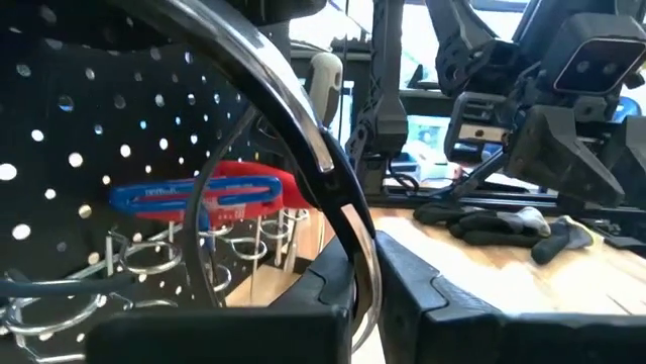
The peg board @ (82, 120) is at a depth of 15 centimetres.
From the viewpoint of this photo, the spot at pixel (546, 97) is 26 centimetres away.
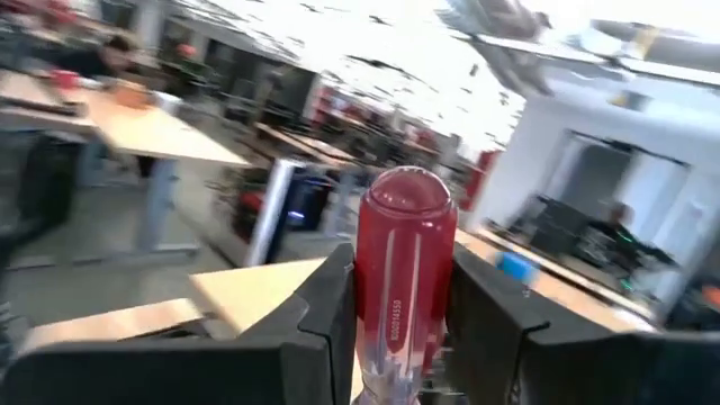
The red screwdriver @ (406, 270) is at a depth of 9 centimetres.
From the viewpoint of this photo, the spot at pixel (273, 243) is 216 centimetres away.
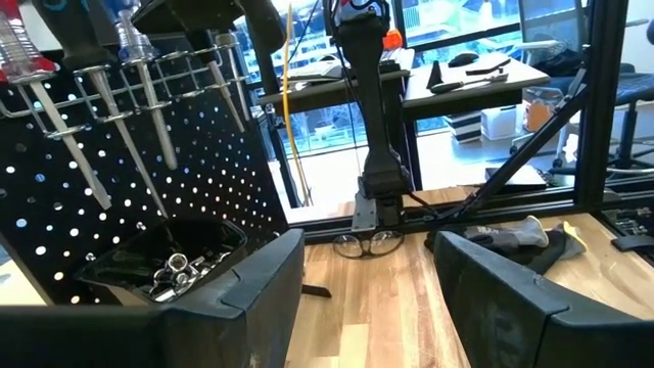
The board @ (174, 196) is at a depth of 36 centimetres.
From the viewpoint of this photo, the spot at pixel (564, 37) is 232 centimetres away.
